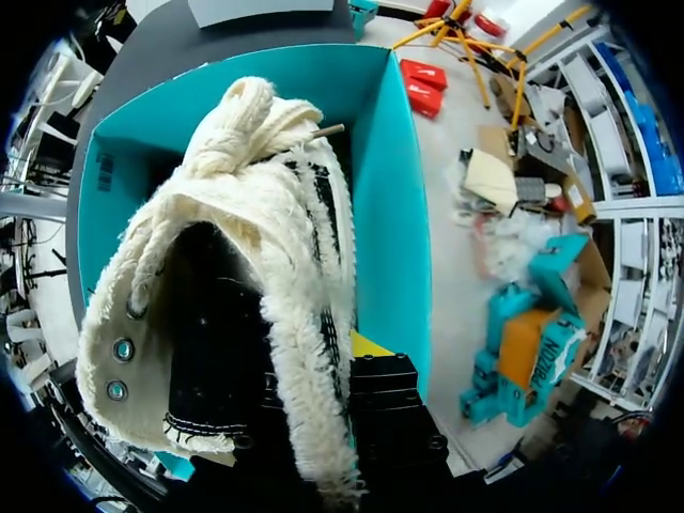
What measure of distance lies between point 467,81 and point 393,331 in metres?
1.79

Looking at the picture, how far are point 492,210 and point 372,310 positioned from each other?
108.1 cm

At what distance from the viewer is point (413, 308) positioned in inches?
5.61

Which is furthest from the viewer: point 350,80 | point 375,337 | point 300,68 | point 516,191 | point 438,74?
point 438,74

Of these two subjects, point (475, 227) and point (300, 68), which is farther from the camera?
point (475, 227)

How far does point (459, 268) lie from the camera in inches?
41.95

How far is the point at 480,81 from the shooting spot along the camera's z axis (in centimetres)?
101.0

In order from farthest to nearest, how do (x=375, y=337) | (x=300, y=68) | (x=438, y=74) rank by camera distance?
(x=438, y=74) → (x=375, y=337) → (x=300, y=68)

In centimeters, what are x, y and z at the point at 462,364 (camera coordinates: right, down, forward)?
(71.3, 66.8, 110.1)

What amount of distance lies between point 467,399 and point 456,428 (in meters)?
0.34

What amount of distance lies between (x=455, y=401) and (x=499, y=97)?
2.17 m

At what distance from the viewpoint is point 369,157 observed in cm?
19.0

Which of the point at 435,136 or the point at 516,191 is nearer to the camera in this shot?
the point at 516,191

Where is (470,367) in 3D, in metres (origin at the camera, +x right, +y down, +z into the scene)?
(0.789, 0.703, 1.110)

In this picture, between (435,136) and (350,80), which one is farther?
(435,136)

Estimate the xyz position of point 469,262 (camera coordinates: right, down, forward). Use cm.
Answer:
(67.2, 4.6, 107.0)

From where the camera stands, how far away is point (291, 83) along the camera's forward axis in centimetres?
14.6

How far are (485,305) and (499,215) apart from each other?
510mm

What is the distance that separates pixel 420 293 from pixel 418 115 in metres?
1.28

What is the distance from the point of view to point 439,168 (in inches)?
42.27

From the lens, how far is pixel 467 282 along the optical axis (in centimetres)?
107.0

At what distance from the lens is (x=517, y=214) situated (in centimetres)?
92.0

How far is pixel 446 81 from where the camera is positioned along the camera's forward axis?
97.2 centimetres
